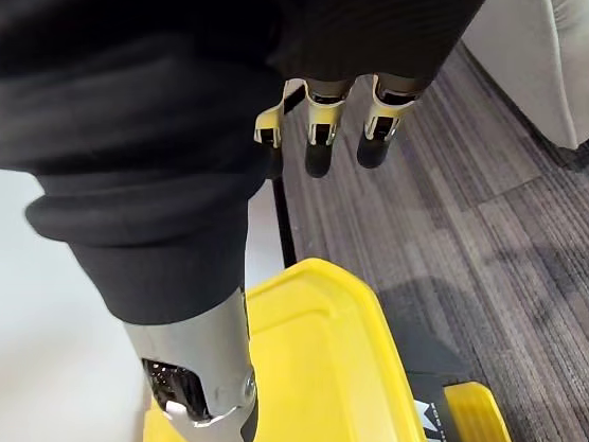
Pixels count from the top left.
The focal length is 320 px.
Measured in 3D, the distance from the spot at pixel (x=488, y=408) to the spot at pixel (x=218, y=188) is 23.3 inches.
Of the spot at pixel (x=363, y=9) and the spot at pixel (x=467, y=387), the lower depth value goes to the spot at pixel (x=363, y=9).
A straight line from the spot at pixel (x=374, y=424) to the spot at pixel (x=363, y=9) would be 9.7 inches long.
A string stretched from the spot at pixel (x=404, y=404) to the spot at pixel (x=467, y=387) would measure 14.8 inches.
When the spot at pixel (x=218, y=188) and the spot at pixel (x=404, y=404) are compared by distance to the camera, the closer is the spot at pixel (x=218, y=188).
The estimated depth of the spot at pixel (x=488, y=408) from the camera is 18.7 inches.
